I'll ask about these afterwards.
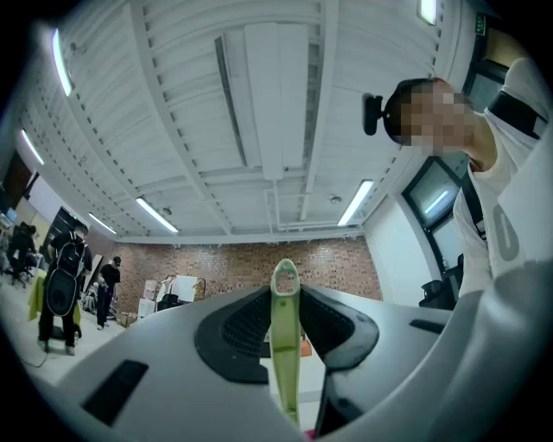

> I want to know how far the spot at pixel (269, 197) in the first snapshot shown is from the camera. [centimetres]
Depth: 238cm.
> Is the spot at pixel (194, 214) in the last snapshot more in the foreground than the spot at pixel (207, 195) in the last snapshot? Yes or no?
No
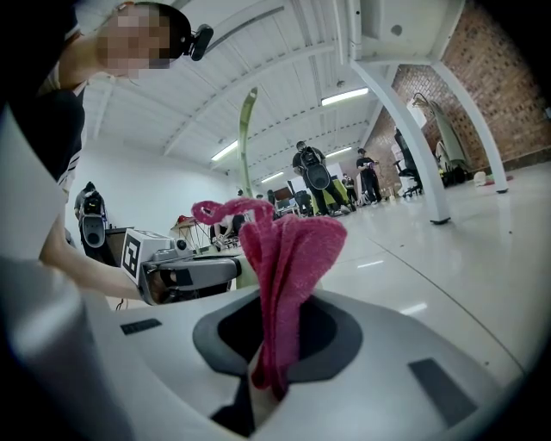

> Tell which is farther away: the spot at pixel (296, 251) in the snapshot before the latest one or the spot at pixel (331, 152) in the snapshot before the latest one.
The spot at pixel (296, 251) in the snapshot before the latest one is further.
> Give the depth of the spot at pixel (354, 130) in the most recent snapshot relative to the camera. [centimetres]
Maybe 406cm.
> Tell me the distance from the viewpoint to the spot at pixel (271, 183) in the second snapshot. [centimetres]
662cm, roughly.
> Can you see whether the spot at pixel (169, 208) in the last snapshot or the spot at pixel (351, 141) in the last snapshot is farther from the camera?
Probably the spot at pixel (351, 141) in the last snapshot.
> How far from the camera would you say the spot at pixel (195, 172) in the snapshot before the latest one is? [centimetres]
179cm, roughly.
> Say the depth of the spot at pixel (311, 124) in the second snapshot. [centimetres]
It's roughly 351cm from the lens.
